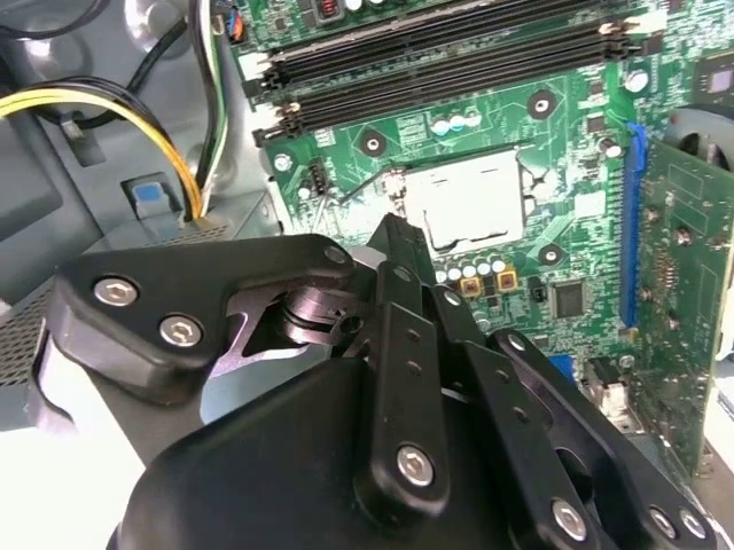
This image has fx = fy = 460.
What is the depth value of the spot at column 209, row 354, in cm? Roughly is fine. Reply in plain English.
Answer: The distance from the camera to the spot at column 209, row 354 is 7 cm.
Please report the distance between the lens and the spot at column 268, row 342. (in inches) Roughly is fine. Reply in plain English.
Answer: The spot at column 268, row 342 sits 4 in from the camera.
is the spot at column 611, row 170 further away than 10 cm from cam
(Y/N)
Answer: Y.
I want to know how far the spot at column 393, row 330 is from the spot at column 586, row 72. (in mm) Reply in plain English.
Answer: Taking depth into account, the spot at column 393, row 330 and the spot at column 586, row 72 are 162 mm apart.
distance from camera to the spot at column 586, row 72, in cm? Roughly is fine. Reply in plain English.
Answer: The spot at column 586, row 72 appears at a camera distance of 19 cm.
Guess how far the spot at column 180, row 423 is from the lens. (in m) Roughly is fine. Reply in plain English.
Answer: From the lens, the spot at column 180, row 423 is about 0.07 m away.
